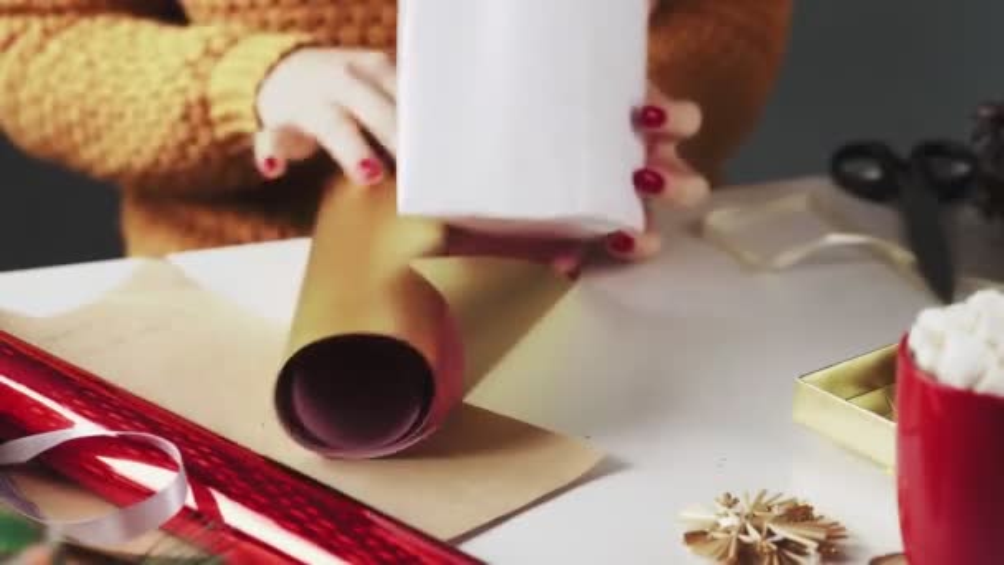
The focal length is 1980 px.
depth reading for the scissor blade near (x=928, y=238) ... 1.3 metres
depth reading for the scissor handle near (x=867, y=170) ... 1.4 metres
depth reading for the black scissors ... 1.4 metres
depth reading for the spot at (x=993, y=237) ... 1.4 metres
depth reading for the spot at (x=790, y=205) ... 1.4 metres
